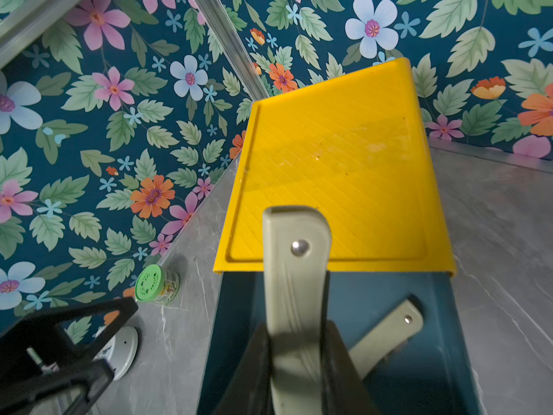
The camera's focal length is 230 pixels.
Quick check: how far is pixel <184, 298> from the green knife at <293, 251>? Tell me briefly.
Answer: approx 0.496 m
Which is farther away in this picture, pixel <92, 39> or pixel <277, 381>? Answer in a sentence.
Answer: The farther one is pixel <92, 39>.
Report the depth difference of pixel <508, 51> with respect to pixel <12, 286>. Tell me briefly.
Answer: Estimated -0.207 m.
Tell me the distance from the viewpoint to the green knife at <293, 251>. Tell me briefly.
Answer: Roughly 0.069 m from the viewpoint.
